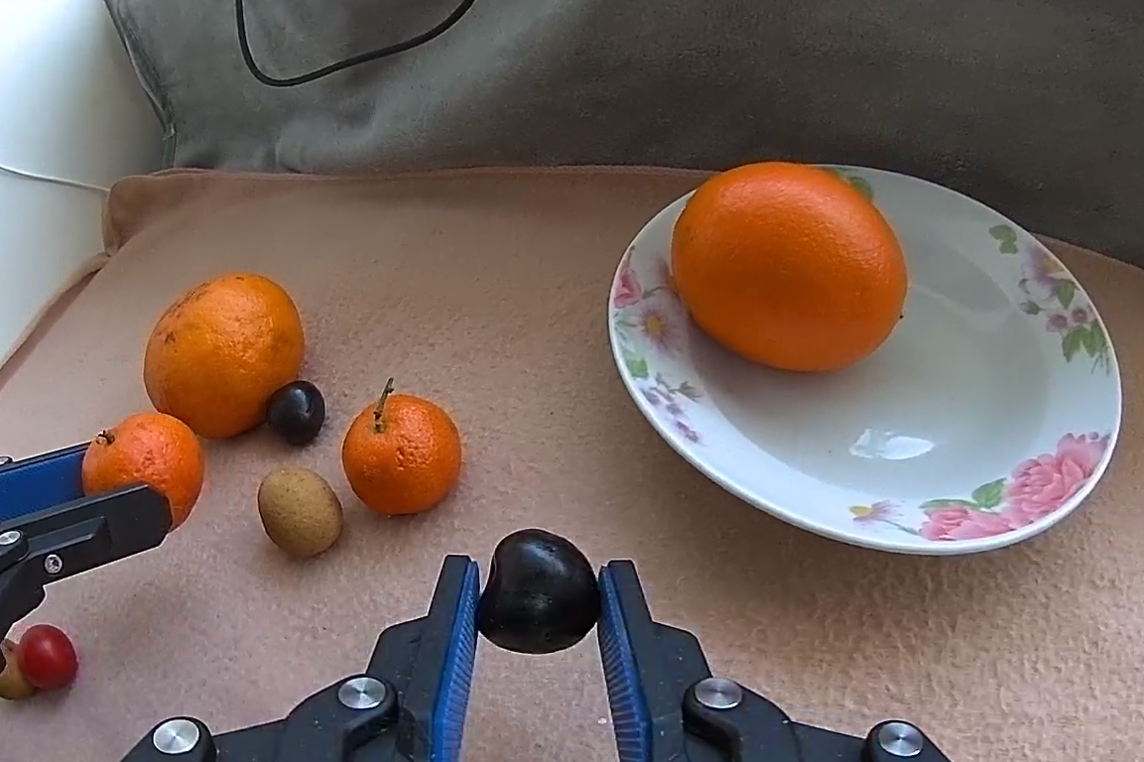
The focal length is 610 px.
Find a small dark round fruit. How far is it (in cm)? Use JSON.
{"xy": [537, 605], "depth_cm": 11.0}
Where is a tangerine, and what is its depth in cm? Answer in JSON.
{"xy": [145, 463], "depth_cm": 14.6}
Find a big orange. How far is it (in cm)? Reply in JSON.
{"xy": [787, 267], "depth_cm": 15.7}
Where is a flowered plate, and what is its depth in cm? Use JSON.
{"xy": [924, 431], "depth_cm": 16.2}
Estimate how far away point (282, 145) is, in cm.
35.7
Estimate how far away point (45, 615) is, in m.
0.185
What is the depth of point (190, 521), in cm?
20.6
